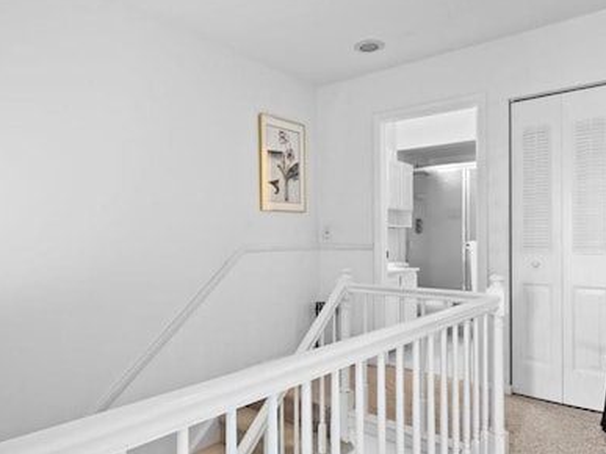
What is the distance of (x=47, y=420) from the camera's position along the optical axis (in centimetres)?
241

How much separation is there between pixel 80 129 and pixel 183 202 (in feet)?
2.64

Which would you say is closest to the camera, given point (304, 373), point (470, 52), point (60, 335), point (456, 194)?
point (304, 373)

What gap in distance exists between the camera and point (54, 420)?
7.97 feet

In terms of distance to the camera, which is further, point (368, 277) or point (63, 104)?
point (368, 277)

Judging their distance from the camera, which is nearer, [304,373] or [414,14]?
[304,373]

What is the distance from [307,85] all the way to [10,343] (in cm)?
313

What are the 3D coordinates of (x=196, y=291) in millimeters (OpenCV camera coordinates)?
(-718, 437, 3248)

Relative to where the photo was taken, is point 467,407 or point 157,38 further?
point 157,38

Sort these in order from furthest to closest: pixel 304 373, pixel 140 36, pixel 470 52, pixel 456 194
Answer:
pixel 456 194 → pixel 470 52 → pixel 140 36 → pixel 304 373

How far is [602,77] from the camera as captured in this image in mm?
3125

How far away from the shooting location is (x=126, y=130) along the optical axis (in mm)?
2879

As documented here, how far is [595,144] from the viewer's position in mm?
3162

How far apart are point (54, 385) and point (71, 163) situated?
1.17 meters

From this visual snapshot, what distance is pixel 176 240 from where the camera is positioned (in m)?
3.13

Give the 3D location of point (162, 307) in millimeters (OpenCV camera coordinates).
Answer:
(-883, 504, 3008)

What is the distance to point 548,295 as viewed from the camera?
330 centimetres

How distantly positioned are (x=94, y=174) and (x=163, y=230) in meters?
0.56

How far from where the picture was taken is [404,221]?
19.7 ft

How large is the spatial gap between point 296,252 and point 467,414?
7.42 ft

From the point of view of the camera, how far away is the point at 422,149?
6.07 m

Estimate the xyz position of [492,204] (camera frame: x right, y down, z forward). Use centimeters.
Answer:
(131, -15, 352)

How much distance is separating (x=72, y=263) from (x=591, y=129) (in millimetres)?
3175
